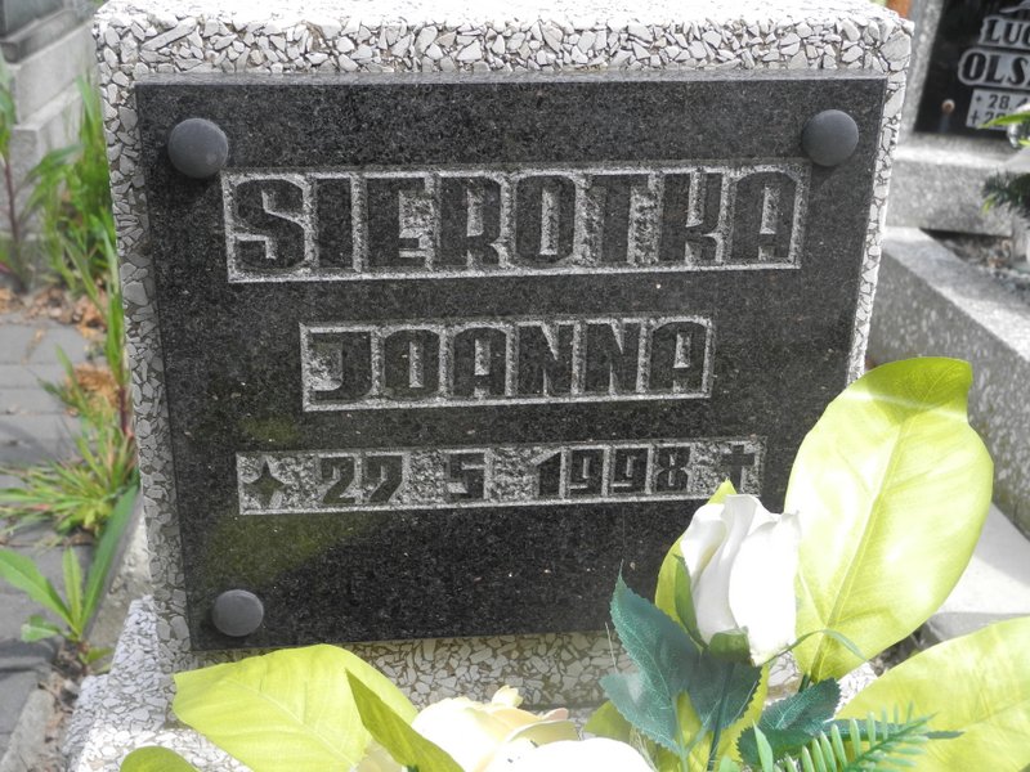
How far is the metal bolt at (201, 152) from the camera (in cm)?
70.1
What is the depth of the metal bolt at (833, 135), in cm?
73.1
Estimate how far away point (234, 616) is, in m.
0.814
